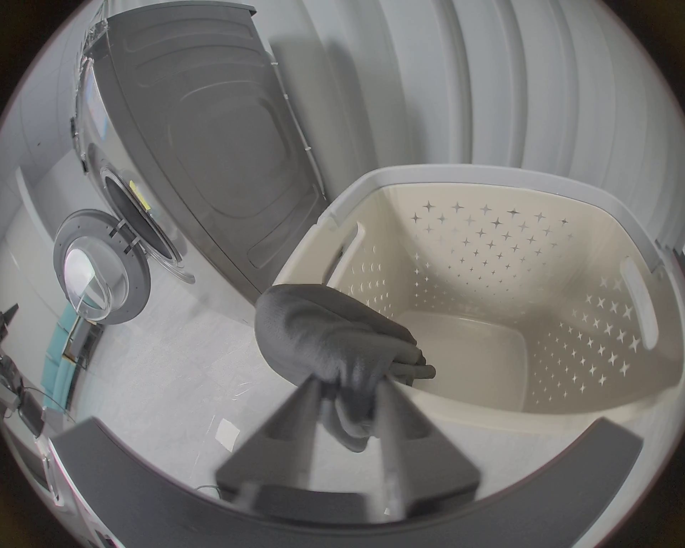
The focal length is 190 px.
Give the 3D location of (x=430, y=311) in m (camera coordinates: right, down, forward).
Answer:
(0.209, 0.093, 0.415)

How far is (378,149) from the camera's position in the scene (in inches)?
20.24

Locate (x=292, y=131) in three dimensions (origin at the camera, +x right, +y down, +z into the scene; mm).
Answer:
(-126, -351, 383)

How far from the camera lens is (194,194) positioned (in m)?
0.22

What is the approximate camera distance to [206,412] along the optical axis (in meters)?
0.40

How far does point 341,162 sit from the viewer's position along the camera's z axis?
0.61m

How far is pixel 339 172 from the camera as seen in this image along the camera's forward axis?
2.087 ft

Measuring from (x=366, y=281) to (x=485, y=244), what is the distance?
194 mm

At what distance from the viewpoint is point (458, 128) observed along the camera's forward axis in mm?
393

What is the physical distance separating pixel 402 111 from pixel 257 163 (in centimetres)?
47.9

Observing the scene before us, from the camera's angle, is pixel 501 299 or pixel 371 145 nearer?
pixel 501 299

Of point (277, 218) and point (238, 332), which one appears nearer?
point (277, 218)

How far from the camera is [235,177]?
0.27 meters

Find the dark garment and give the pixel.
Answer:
(327, 336)

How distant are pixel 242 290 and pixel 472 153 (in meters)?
0.76

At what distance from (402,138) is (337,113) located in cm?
23.1

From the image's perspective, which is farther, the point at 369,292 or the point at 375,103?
the point at 375,103

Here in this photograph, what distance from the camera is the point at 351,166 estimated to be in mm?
634
